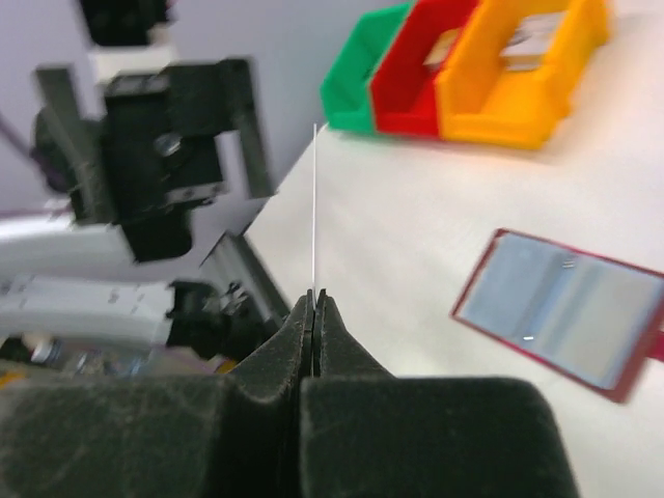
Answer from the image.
Query: What distance separates the point at (609,21) from the camera?
Result: Roughly 0.398 m.
Query: What distance is there between the point at (157,317) and the point at (298,175)?
Result: Roughly 0.357 m.
Query: Distance from camera: which is greater, the point at (298,175) or the point at (621,246)?
Result: The point at (298,175).
